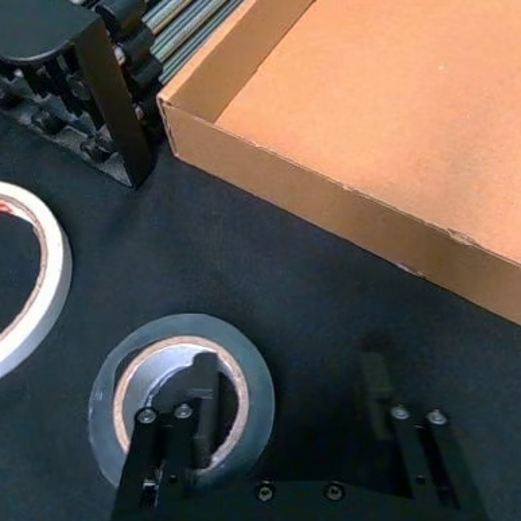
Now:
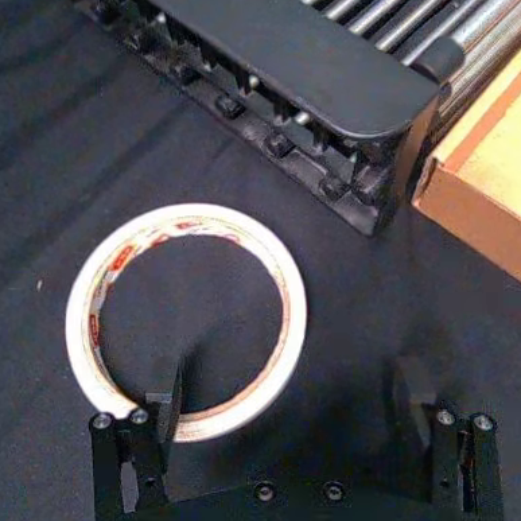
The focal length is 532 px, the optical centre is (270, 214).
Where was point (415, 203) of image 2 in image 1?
[176, 154]
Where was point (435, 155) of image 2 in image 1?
[159, 96]
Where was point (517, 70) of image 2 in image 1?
[235, 21]
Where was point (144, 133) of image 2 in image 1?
out of view
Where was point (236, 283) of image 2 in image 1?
[8, 248]
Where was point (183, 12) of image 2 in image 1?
out of view
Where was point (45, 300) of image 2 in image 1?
out of view
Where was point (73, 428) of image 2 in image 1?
out of view
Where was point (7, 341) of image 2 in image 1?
out of view
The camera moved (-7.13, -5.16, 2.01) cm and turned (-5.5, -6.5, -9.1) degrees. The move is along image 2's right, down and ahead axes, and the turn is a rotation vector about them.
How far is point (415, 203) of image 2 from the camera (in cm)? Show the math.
In image 1: (176, 154)
Lens distortion: small
Corrected for the turn = (176, 154) rotated by (5.5, 6.5, 9.1) degrees = (251, 93)
Shift in x = 251 − 415 = -164 px
Pixels from centre = 251 − 270 = -19 px
Depth = (focal length × move right − pixels from centre × move ahead) / shift = (532 × (-7.13) − (-19) × 2.01) / (-164) = (-3793.16 − (-38.19)) / (-164) = -3754.97 / (-164) = 22.9 cm
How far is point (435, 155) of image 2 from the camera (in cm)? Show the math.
In image 1: (159, 96)
Lens distortion: small
Corrected for the turn = (159, 96) rotated by (5.5, 6.5, 9.1) degrees = (243, 32)
Shift in x = 243 − 435 = -192 px
Pixels from centre = 243 − 270 = -27 px
Depth = (focal length × move right − pixels from centre × move ahead) / shift = (532 × (-7.13) − (-27) × 2.01) / (-192) = (-3793.16 − (-54.27)) / (-192) = -3738.89 / (-192) = 19.5 cm
